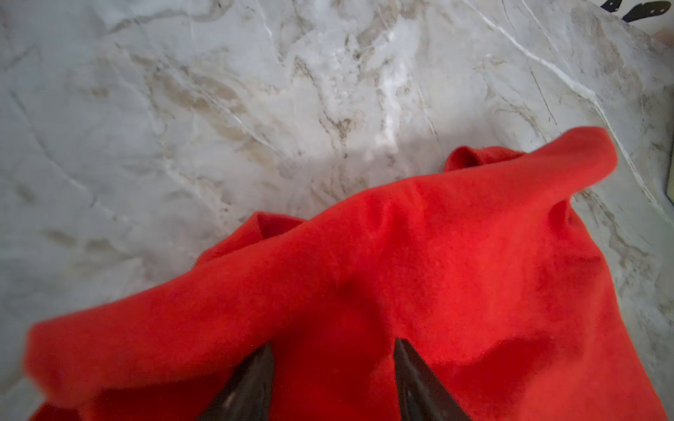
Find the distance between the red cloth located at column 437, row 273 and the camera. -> Estimated at 4.5 inches.
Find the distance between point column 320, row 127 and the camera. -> Estimated at 5.0 inches.
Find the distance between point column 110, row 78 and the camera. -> Estimated at 3.8 inches.
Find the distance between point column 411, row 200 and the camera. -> Estimated at 4.4 inches.
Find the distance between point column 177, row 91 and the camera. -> Estimated at 4.1 inches.
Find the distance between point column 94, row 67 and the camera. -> Estimated at 3.8 inches.
